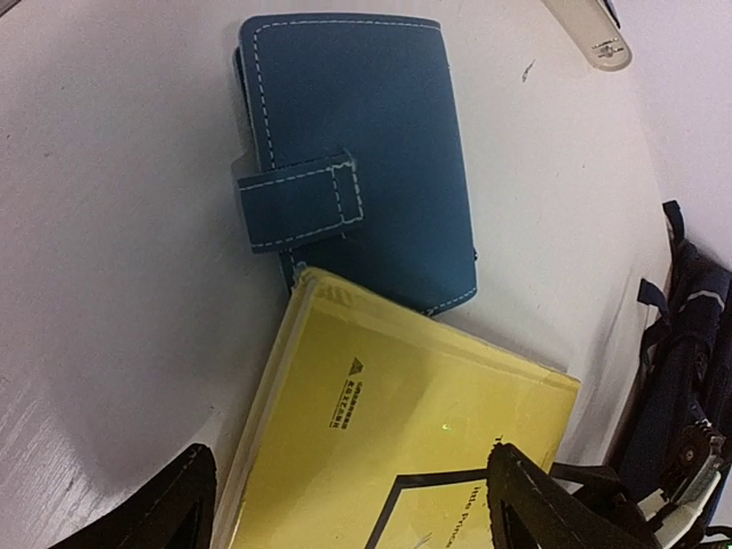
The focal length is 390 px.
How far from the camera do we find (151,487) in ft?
0.21

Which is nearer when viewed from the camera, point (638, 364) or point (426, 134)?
point (426, 134)

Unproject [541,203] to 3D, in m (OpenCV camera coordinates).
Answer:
(0.106, -0.037, 0.204)

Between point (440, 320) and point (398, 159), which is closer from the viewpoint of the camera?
point (398, 159)

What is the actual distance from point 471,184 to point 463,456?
119 mm

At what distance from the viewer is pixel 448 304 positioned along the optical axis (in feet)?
0.47

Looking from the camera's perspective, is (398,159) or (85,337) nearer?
(85,337)

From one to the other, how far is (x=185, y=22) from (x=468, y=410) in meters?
0.17

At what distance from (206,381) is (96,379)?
3.4 cm

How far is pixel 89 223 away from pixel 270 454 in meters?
0.08

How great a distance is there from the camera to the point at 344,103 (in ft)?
0.35

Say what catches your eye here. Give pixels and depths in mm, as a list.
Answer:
- blue wallet (356, 150): 112 mm

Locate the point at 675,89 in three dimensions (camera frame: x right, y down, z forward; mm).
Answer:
(356, -198, 301)

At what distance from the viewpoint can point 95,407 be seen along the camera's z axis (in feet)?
0.30

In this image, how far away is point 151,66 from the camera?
3.73 inches

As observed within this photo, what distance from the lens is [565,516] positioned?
0.06 meters

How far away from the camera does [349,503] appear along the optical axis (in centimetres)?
11.4

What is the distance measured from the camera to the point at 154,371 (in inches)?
4.01
